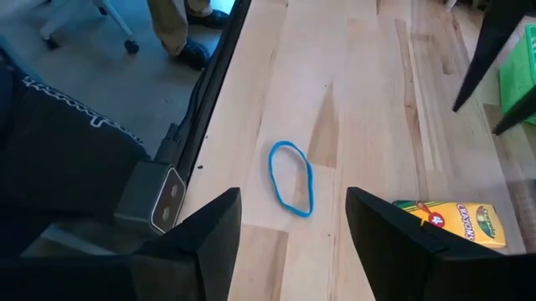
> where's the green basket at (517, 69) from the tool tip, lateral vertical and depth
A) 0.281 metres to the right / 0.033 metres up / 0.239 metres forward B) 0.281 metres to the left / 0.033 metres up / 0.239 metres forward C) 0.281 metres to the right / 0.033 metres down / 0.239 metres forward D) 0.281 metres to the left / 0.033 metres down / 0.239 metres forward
A
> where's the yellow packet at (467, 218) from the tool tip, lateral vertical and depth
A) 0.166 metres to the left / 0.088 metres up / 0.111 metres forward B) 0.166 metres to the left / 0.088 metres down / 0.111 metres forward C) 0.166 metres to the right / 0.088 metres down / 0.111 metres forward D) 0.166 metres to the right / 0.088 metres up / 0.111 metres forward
C
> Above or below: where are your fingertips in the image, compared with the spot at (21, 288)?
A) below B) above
B
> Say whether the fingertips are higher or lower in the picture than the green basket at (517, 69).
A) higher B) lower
B
